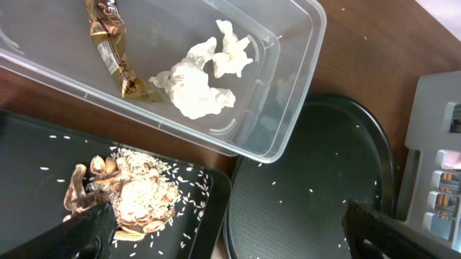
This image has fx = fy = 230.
Measured sideways from the fingers, the position of the tissue seen at (x=202, y=79) is 1.2 inches to the left.
To reach the food scraps seen at (x=130, y=198), the hand has to go left.
To be in line with the brown wrapper seen at (x=115, y=50), the fingertips should slide 4.6 inches to the left.
For the fingertips to be even with the tissue seen at (x=202, y=79), the arm must advance 7.3 inches.
From the hand camera's perspective, the brown wrapper seen at (x=115, y=50) is offset from the gripper centerline by 1.6 inches up.
